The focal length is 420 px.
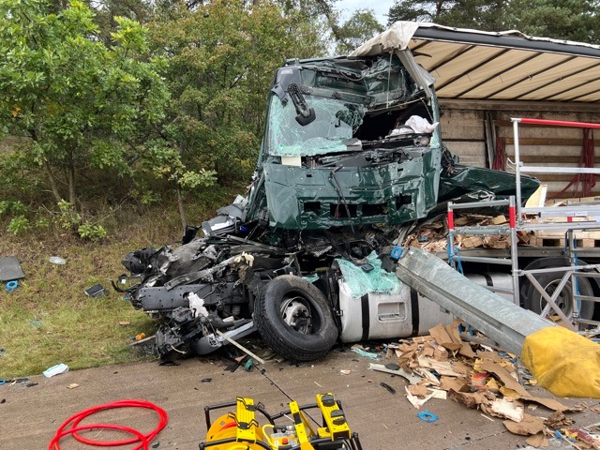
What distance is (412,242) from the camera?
15.6 ft

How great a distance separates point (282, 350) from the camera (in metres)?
3.64

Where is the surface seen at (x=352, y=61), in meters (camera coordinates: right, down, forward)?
(0.63, -1.98, 5.12)

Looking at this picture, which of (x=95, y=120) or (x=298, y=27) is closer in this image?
(x=95, y=120)

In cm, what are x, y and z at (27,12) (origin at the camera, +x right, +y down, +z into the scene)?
(-374, -292, 580)

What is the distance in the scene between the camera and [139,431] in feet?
9.00

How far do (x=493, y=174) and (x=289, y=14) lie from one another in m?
6.53

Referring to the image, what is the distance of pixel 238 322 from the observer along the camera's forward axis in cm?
410

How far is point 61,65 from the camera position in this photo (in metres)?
5.95

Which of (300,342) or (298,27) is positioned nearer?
(300,342)

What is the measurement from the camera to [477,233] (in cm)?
399

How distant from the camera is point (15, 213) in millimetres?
7102

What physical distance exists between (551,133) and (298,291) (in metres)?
8.23

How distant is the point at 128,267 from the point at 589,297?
4942mm

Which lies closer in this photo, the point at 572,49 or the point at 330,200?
the point at 330,200

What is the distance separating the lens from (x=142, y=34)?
6.60 m

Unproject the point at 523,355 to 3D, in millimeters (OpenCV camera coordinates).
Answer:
(1144, 669, 2160)

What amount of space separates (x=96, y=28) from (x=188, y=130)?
88.2 inches

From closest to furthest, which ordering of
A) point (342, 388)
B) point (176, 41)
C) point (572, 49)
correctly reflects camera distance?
1. point (342, 388)
2. point (572, 49)
3. point (176, 41)

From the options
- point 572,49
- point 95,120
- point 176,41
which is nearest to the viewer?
point 572,49

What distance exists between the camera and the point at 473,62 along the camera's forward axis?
6.02 m

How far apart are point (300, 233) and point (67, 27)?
4.77m

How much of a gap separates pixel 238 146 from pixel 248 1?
424 cm
